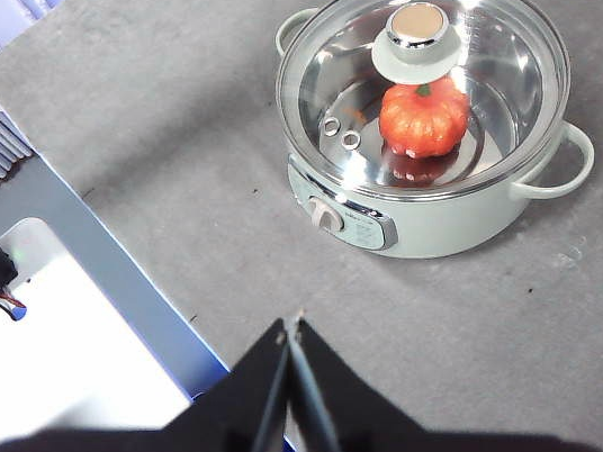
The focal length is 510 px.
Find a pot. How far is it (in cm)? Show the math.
Location: (433, 218)
Edge pixels: (288, 152), (570, 74)
Apparent span = √((570 − 288)² + (152 − 74)²) = 293 px
Physical span ≈ 23.4 cm
Depth = focal length × physical span / apparent span = 510 × 23.4 / 293 = 40.7 cm
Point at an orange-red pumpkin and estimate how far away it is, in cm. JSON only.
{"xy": [424, 118], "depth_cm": 45.5}
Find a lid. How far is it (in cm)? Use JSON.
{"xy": [422, 72], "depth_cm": 39.5}
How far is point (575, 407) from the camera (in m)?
0.425
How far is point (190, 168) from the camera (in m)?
0.608
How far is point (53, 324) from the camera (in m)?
0.544
